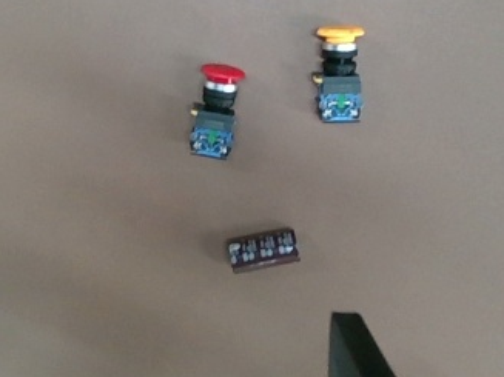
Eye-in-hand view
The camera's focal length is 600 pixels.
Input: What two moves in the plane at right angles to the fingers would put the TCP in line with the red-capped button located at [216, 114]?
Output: right: 0.028 m / up: 0.016 m
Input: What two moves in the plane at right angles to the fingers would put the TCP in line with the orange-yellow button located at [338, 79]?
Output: right: 0.130 m / up: 0.046 m
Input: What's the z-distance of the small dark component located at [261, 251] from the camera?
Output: about 0.533 m
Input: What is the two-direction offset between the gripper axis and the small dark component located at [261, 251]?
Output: right: 0.069 m / down: 0.109 m
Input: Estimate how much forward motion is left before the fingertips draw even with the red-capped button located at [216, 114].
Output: about 0.348 m
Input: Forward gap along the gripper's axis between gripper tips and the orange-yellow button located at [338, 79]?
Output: about 0.341 m
